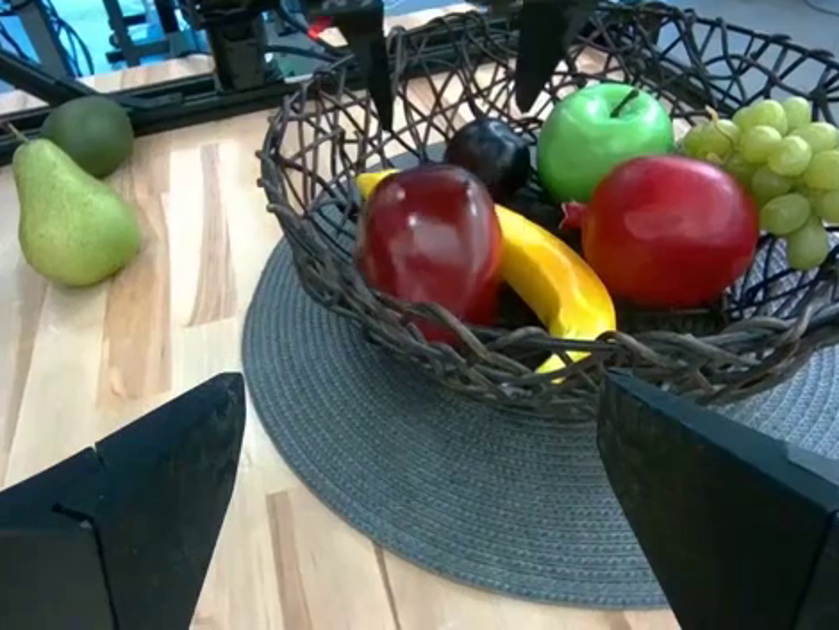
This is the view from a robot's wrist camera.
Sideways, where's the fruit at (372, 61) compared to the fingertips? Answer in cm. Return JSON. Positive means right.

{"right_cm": -1.3}

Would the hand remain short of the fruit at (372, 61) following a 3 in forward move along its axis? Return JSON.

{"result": true}

